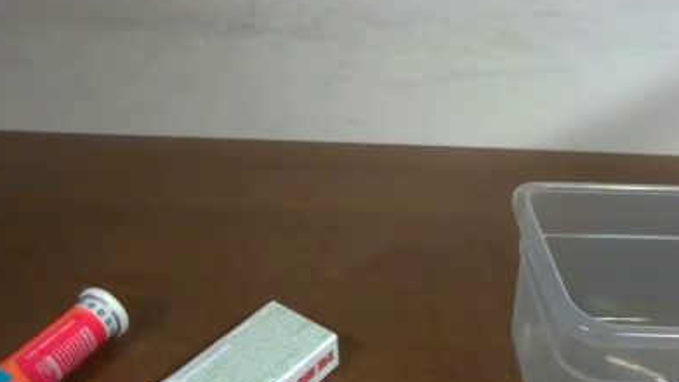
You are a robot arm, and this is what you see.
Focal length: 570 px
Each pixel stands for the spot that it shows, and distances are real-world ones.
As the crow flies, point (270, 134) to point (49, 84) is 24.4 centimetres.
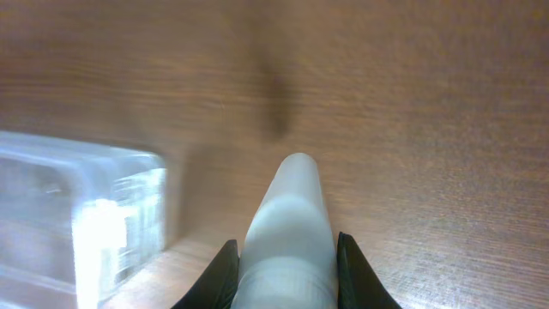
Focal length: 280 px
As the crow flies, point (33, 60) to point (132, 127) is 14.5 centimetres.
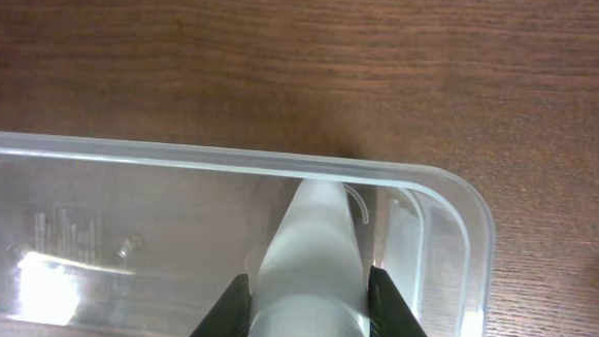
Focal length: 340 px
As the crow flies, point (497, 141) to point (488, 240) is 5.4 centimetres.
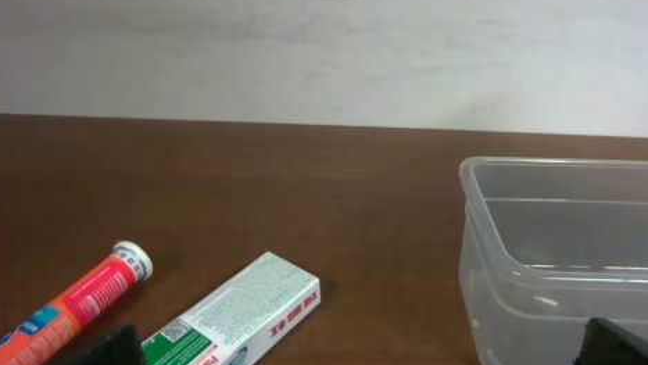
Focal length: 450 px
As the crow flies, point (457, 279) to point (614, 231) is 13.1 centimetres.
